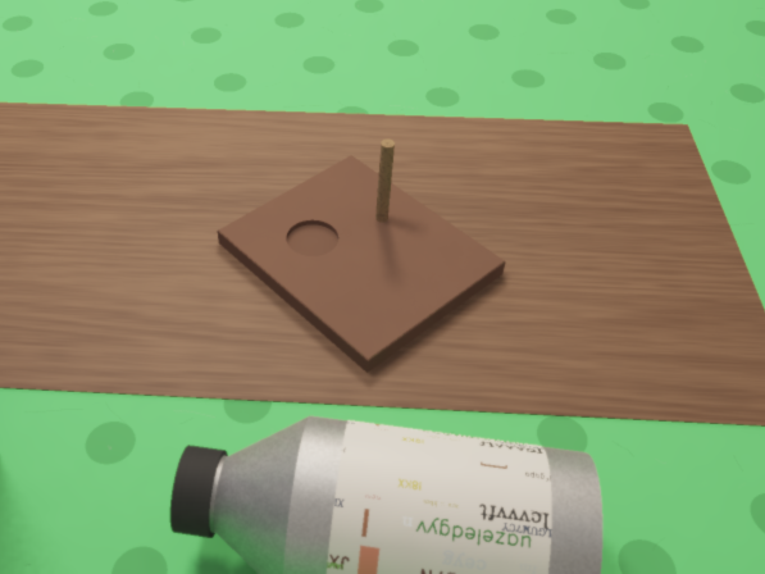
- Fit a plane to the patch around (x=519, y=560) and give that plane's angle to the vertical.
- 50 degrees
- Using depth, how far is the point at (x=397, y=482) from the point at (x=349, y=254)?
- 160 mm
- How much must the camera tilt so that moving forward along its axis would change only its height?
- 43 degrees
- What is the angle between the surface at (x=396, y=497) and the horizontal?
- 17 degrees
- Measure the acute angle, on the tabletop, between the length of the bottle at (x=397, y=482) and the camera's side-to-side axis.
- 6 degrees
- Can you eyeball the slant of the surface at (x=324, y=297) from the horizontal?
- 0 degrees
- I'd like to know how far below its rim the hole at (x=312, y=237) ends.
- 3 mm
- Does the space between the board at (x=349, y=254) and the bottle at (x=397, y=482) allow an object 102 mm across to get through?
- No
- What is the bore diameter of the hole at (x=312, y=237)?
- 25 mm
